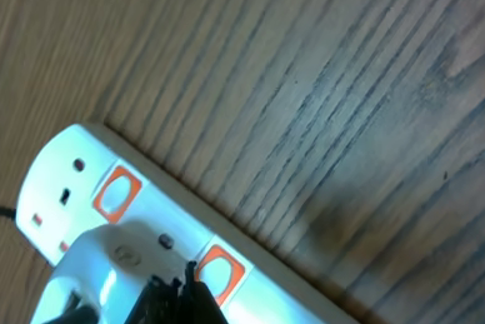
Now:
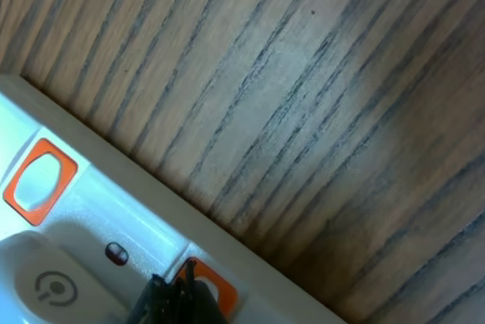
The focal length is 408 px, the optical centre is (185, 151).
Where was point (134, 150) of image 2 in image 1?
[180, 175]
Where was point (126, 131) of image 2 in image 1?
[175, 162]
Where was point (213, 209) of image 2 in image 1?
[234, 215]
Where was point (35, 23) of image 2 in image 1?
[115, 88]
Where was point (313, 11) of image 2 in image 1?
[296, 82]
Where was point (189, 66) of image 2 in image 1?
[217, 118]
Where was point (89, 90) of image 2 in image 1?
[150, 134]
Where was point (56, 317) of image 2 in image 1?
[129, 269]
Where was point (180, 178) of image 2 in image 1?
[211, 193]
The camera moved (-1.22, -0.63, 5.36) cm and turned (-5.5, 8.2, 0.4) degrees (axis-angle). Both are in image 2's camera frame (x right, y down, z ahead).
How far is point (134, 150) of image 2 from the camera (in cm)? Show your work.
Match in image 1: (180, 175)
Lens distortion: small
With the camera's turn undone = (180, 175) rotated by (5.5, -8.2, -0.4) degrees = (121, 136)
Shift in y = 136 − 150 = -14 px
Pixels from centre = 136 − 151 = -15 px
Depth = (focal length × move down − pixels from centre × move ahead) / shift = (408 × (-0.63) − (-15) × 5.36) / (-14) = (-257.04 − (-80.4)) / (-14) = -176.64 / (-14) = 12.6 cm
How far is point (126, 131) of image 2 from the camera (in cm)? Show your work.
Match in image 1: (175, 162)
Lens distortion: small
With the camera's turn undone = (175, 162) rotated by (5.5, -8.2, -0.4) degrees = (116, 123)
Shift in x = 116 − 126 = -10 px
Pixels from centre = 116 − 185 = -69 px
Depth = (focal length × move right − pixels from centre × move ahead) / shift = (408 × (-1.22) − (-69) × 5.36) / (-10) = (-497.76 − (-369.84)) / (-10) = -127.92 / (-10) = 12.8 cm
